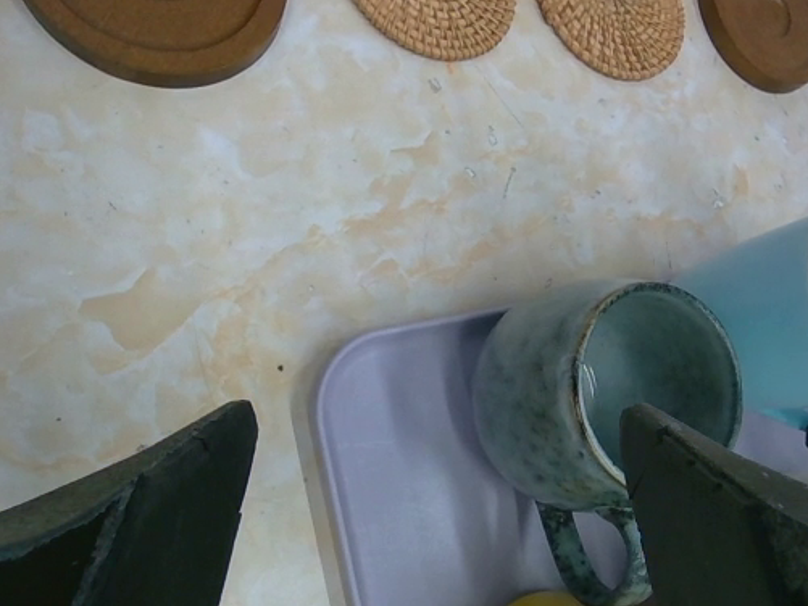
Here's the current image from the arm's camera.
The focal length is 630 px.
Question: Which way is the speckled grey-green cup at pixel (653, 353) from the gripper, left or right?
Answer: right

Question: Is the lavender rectangular tray at pixel (442, 543) still farther away than 1.4 cm along the line the tool tip is pointing? Yes or no?
Answer: Yes

Question: Determine if the end effector, advanced 20 cm along its pointing direction, would still be short of the big woven coaster at pixel (442, 4). Yes or no?
Answer: Yes

Question: Please tell me the depth of the speckled grey-green cup at pixel (653, 353) as seen from the camera. Give it in cm.
Answer: 27.5

Question: how much to nudge the hand left or right for the lavender rectangular tray at pixel (442, 543)
Give it in cm.
Answer: 0.3 to the right

